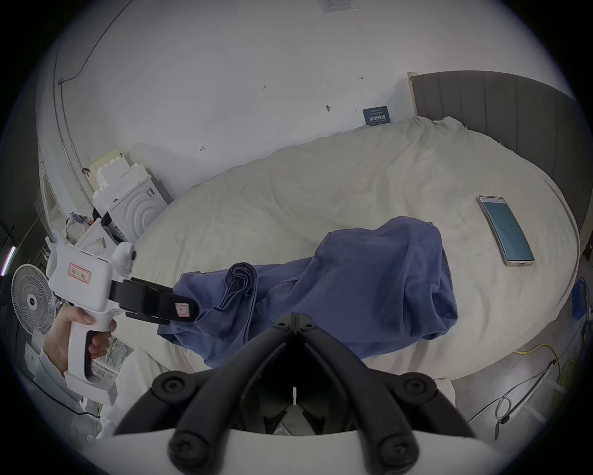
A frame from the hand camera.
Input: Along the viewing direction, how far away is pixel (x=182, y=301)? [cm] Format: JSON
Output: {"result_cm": 19}
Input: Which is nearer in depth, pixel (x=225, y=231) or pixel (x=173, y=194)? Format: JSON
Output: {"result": "pixel (x=225, y=231)"}
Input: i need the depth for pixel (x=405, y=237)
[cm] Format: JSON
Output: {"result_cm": 15}
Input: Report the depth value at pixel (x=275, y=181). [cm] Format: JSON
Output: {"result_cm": 58}
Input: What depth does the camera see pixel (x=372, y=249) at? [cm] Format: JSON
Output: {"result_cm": 16}
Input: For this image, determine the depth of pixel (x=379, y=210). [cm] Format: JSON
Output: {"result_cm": 30}
